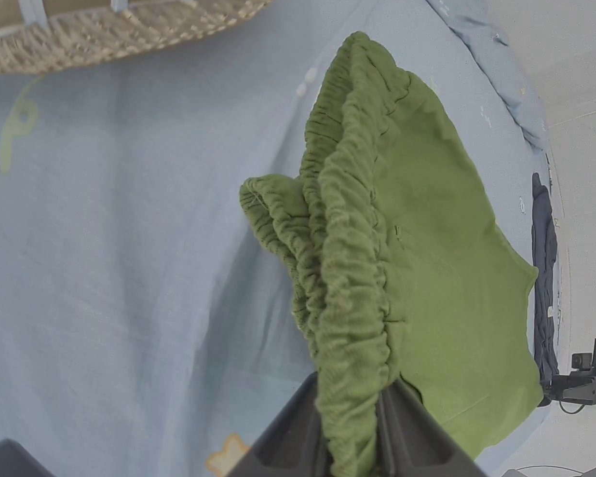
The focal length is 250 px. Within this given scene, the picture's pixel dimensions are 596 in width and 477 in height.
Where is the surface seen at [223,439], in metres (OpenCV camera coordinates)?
(-0.045, 0.106, 0.112)

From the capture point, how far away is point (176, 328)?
114 millimetres

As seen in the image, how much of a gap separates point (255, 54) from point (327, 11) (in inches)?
4.69

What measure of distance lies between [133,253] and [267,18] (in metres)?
0.190

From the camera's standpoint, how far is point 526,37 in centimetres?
83.2

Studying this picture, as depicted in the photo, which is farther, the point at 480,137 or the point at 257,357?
the point at 480,137

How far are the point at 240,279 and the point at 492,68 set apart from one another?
767 millimetres

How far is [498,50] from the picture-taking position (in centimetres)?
43.7

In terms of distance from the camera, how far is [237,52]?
146 millimetres

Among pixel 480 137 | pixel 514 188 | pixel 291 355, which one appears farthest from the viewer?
pixel 514 188

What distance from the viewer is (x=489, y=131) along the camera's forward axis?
37.3 centimetres

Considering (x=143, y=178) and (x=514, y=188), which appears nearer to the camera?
(x=143, y=178)

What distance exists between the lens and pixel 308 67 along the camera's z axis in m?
0.172

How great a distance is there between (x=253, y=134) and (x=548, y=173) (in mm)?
1236

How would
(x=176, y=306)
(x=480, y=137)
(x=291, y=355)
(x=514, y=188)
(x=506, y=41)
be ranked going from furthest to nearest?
1. (x=506, y=41)
2. (x=514, y=188)
3. (x=480, y=137)
4. (x=291, y=355)
5. (x=176, y=306)

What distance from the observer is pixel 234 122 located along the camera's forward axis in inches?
5.55

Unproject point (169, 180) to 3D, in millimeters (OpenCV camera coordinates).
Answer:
(-66, -29, 122)

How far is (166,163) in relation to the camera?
0.122 metres

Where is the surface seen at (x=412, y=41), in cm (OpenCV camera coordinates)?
(14.7, -28.4, 27.4)

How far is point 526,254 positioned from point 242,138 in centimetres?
59.5

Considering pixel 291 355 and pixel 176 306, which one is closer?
pixel 176 306

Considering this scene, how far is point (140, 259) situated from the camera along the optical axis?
11.2cm

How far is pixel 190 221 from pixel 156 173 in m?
0.030
